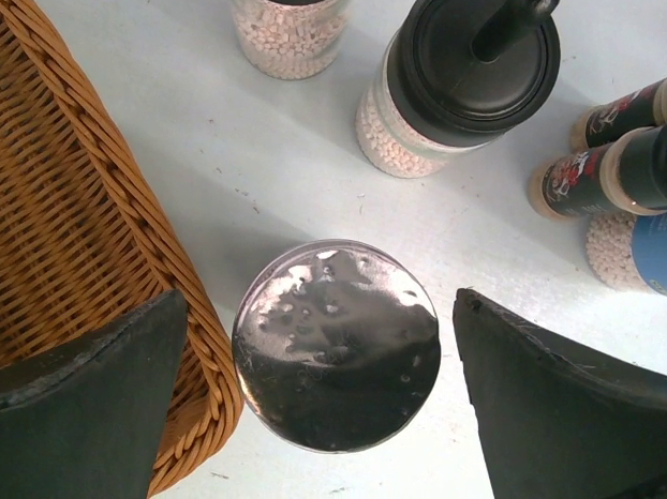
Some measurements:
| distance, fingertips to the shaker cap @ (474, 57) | 4.1 in |
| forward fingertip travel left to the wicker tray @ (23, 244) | 3.1 in |
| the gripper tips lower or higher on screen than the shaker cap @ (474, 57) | lower |
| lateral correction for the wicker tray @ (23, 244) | left by 6.4 in |
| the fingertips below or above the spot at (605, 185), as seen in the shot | below |
